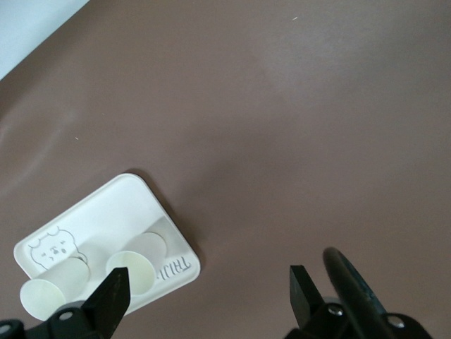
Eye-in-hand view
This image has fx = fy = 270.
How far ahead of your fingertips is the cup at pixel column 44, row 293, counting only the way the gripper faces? Approx. 23.8cm.
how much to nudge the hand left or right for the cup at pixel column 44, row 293 From here, 26.8cm left.
